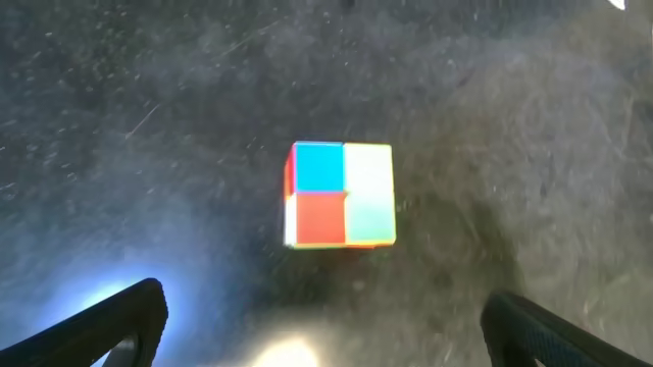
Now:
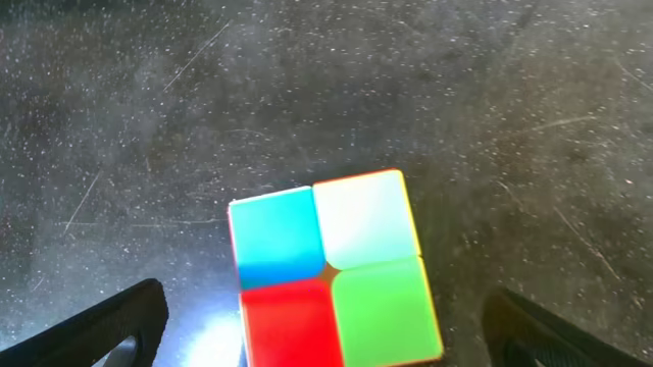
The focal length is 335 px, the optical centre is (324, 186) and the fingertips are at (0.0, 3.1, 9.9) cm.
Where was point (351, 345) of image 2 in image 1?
[351, 228]
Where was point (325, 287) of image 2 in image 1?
[341, 199]
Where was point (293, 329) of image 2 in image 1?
[322, 216]
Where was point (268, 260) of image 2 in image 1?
[313, 179]
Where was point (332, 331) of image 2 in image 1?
[341, 221]
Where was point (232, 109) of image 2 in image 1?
[270, 84]
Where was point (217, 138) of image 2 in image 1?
[257, 102]
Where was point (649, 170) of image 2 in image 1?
[505, 185]
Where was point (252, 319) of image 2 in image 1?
[300, 208]
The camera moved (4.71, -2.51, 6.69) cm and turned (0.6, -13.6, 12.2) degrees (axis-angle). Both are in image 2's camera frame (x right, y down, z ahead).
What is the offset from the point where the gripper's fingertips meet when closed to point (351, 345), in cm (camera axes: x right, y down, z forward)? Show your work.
Same point in image 1: (351, 228)
Lens distortion: small
Corrected for the turn = (351, 228) rotated by (-0.6, 13.6, -12.2) degrees = (443, 218)
Disparity in y = 218 - 345 = -127 px
Pixels from centre = 218 - 186 = 32 px
Depth = (focal length × move down - pixels from centre × move ahead) / disparity = (335 × (-2.51) - 32 × 6.69) / (-127) = (-840.85 - 214.08) / (-127) = -1054.93 / (-127) = 8.3 cm
Right of the camera = (x - centre x) × depth / focal length = (351 - 324) × 8.3 / 335 = 0.7 cm
Down from the camera = (y - centre y) × depth / focal length = (345 - 186) × 8.3 / 335 = 3.9 cm
Offset = (right, down, depth) - fingertips = (0.7, 3.9, 8.3) - (0.0, 3.1, 9.9) = (0.7, 0.8, -1.6) cm
Between the fingers? yes
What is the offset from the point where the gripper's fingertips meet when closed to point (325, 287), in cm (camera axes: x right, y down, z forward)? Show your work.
Same point in image 1: (341, 199)
Lens distortion: small
Corrected for the turn = (341, 199) rotated by (-0.6, 13.6, -12.2) degrees = (426, 190)
Disparity in x = 426 - 325 = 101 px
Pixels from centre = 426 - 324 = 102 px
Depth = (focal length × move right - pixels from centre × move ahead) / disparity = (335 × 4.71 - 102 × 6.69) / 101 = (1577.85 - 682.38) / 101 = 895.47 / 101 = 8.9 cm
Right of the camera = (x - centre x) × depth / focal length = (325 - 324) × 8.9 / 335 = 0.0 cm
Down from the camera = (y - centre y) × depth / focal length = (287 - 186) × 8.9 / 335 = 2.7 cm
Offset = (right, down, depth) - fingertips = (0.0, 2.7, 8.9) - (0.0, 3.1, 9.9) = (0.0, -0.4, -1.0) cm
Between the fingers? yes
